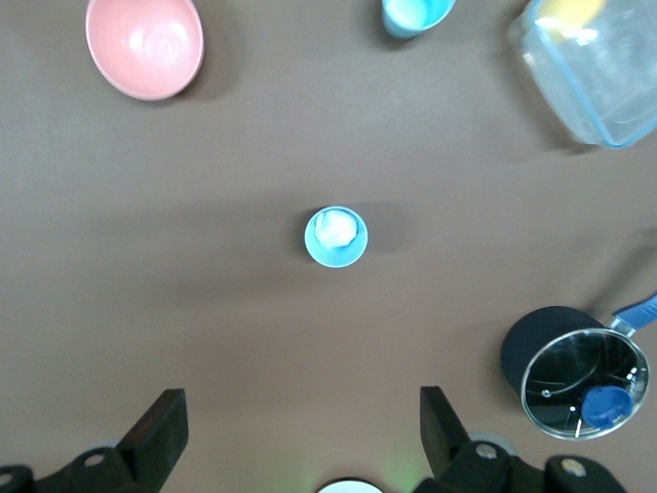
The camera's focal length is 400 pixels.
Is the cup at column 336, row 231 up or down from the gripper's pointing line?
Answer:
Move up.
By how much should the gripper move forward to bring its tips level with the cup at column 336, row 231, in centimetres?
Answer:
That'd be 38.4 cm.
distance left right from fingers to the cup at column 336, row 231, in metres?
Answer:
My estimate is 0.021 m right.
